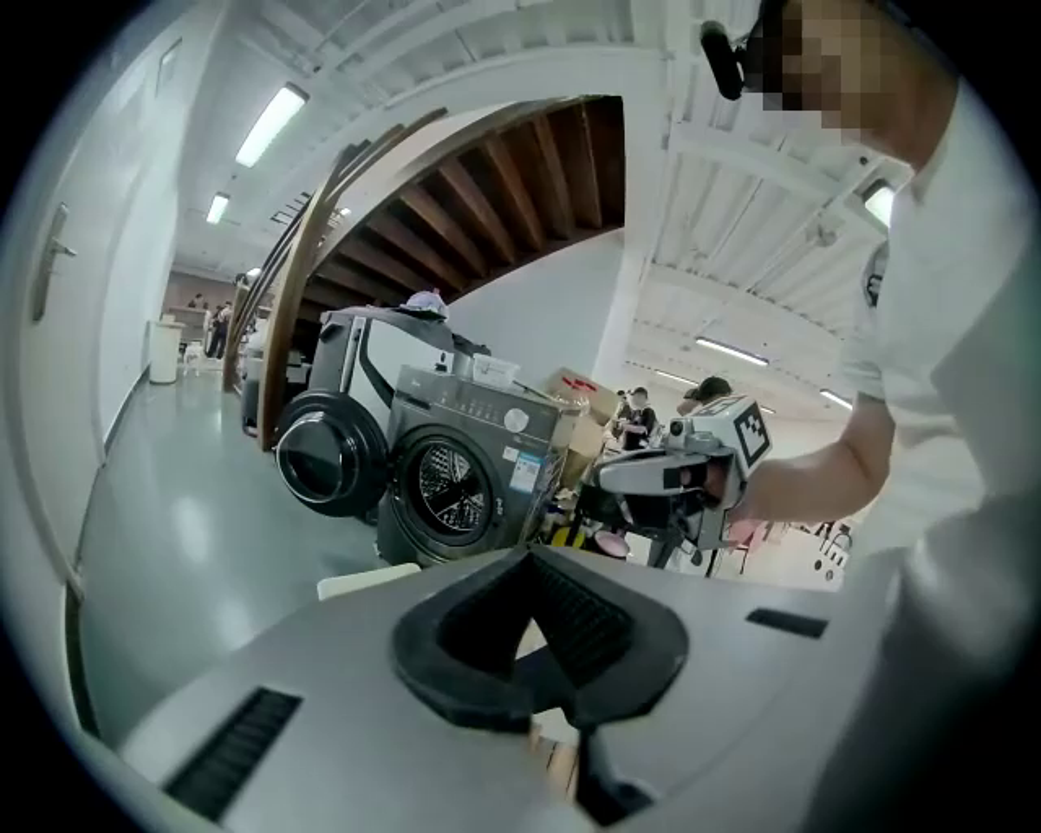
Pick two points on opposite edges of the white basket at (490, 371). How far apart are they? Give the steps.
Actual span ~ 15.4 cm
Opposite edges: (474, 366), (515, 378)
Span in the image = sqrt((515 - 474)**2 + (378 - 366)**2) = 43 px
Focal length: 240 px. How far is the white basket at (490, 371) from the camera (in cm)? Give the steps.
Distance = focal length * actual span / span in the image = 240 * 15.4 / 43 = 86.0 cm
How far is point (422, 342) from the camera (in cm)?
106.6
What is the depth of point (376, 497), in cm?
82.2
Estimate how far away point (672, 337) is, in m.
4.028
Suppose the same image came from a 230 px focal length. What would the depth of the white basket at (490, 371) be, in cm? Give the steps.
Distance = focal length * actual span / span in the image = 230 * 15.4 / 43 = 82.4 cm
